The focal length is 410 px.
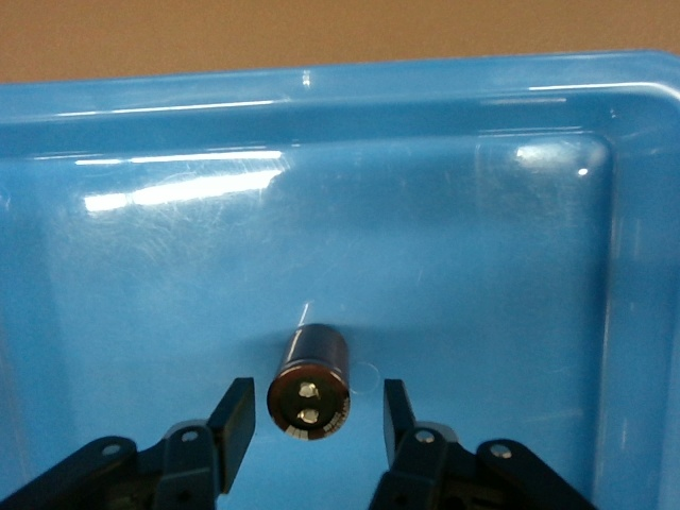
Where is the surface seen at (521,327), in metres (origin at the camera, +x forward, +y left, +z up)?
(0.188, -0.081, -0.031)

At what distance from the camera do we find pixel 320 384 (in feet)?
0.430

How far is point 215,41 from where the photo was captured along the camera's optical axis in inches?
6.79

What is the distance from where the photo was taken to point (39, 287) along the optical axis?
7.36 inches

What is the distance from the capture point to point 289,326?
0.188 meters

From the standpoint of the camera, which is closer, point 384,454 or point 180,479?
point 180,479

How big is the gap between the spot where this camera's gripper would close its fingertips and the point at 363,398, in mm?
35

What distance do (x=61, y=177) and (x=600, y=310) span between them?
0.248 m

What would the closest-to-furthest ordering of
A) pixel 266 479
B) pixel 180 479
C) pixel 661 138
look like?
pixel 180 479 → pixel 661 138 → pixel 266 479

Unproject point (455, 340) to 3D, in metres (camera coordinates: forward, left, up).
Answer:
(0.189, -0.051, -0.037)

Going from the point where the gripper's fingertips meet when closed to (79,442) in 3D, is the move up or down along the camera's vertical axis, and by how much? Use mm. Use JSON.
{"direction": "down", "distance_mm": 27}

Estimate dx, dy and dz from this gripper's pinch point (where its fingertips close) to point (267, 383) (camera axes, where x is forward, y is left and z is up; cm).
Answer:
(2.8, 2.5, 0.4)

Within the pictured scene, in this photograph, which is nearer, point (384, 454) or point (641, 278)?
point (641, 278)

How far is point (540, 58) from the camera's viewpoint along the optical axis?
14.5 cm

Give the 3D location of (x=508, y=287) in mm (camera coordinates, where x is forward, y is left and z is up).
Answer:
(185, -74, -12)

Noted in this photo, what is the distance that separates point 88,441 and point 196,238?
0.115m

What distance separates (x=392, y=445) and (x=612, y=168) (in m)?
0.147

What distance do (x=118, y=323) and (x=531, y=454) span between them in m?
0.175

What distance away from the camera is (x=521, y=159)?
6.94 inches

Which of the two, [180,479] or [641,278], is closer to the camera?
[180,479]

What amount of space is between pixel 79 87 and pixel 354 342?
148 mm

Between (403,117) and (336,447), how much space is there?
0.154m

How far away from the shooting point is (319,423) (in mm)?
132

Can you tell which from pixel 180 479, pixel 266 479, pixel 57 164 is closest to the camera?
pixel 180 479

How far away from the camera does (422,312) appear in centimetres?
18.7

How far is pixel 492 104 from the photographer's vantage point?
0.157 metres

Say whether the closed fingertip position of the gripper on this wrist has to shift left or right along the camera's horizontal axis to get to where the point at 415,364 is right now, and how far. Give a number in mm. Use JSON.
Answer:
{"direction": "right", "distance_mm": 44}
